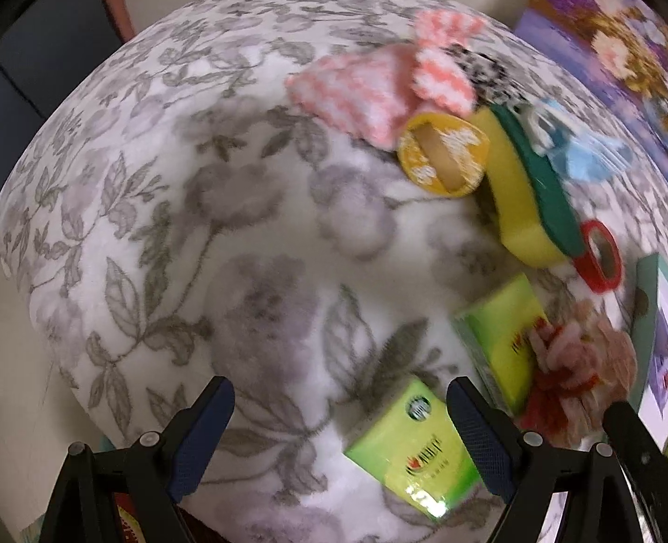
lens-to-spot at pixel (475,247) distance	15.7 cm
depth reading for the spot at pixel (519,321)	12.1 cm
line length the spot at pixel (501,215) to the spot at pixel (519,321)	5.6 cm
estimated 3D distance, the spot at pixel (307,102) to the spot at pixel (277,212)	8.3 cm
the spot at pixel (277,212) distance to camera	15.9 cm
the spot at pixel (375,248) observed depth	15.4 cm
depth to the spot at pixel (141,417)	12.3 cm
